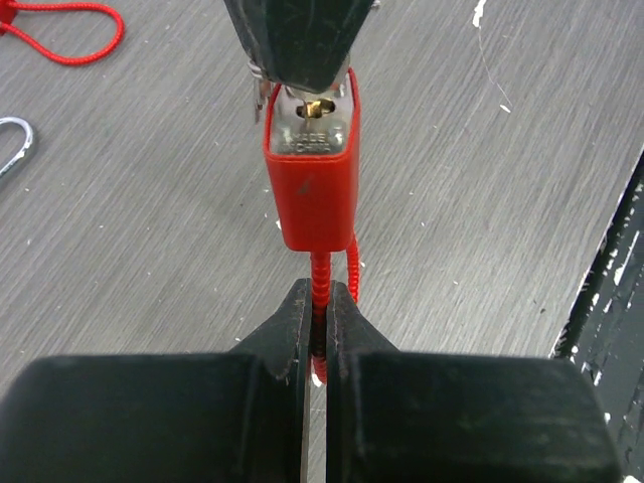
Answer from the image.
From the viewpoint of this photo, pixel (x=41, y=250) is 28.1 centimeters away.
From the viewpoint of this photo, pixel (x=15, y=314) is 26.9 centimeters away.
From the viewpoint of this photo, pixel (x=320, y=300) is 12.0 centimeters away.
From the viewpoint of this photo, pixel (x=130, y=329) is 26.1 centimeters away.
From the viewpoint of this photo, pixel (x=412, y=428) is 3.1 centimeters away.
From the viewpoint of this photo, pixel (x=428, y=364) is 3.4 centimeters away.
